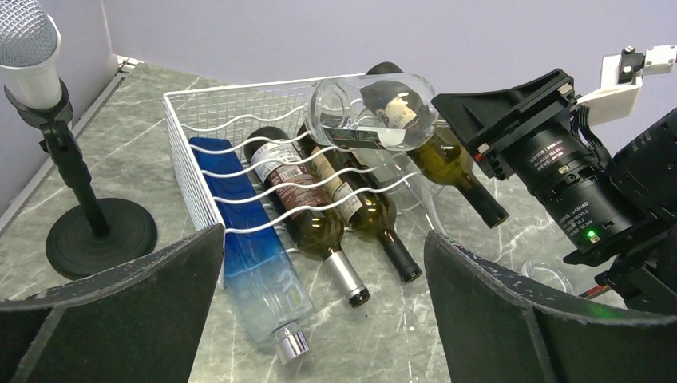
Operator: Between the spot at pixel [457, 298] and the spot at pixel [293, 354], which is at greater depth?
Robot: spot at pixel [293, 354]
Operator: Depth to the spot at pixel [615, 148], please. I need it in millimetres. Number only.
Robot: 793
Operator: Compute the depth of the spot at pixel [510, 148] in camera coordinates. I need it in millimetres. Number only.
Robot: 318
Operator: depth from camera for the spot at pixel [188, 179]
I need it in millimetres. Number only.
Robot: 409
